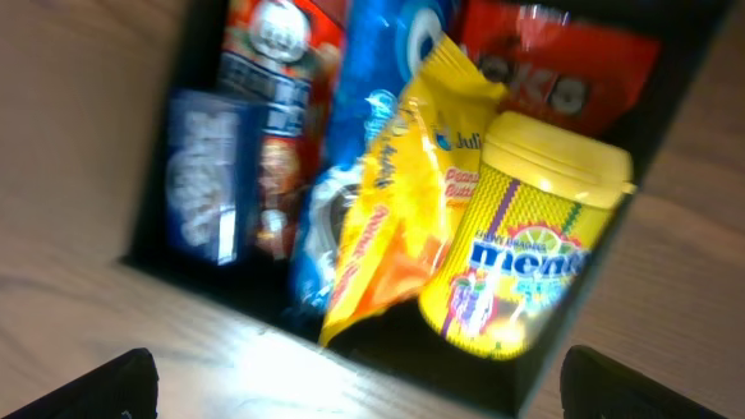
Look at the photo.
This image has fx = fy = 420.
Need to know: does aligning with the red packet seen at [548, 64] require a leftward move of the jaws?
no

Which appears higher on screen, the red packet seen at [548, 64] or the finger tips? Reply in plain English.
In the picture, the red packet seen at [548, 64] appears higher than the finger tips.

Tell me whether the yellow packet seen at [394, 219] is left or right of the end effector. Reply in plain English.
To line up with the yellow packet seen at [394, 219], the gripper must shift right.

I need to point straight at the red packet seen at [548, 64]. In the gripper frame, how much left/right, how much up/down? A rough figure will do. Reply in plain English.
In gripper coordinates, pointing the fingers straight at the red packet seen at [548, 64] calls for a shift of 9 centimeters to the right and 6 centimeters up.

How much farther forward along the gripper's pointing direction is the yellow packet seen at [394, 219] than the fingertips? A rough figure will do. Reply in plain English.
The approach-axis offset between the TCP and the yellow packet seen at [394, 219] is 8 centimeters.

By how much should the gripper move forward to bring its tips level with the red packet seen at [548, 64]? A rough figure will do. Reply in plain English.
The forward distance from the fingertips along the approach axis to the red packet seen at [548, 64] is 12 centimeters.

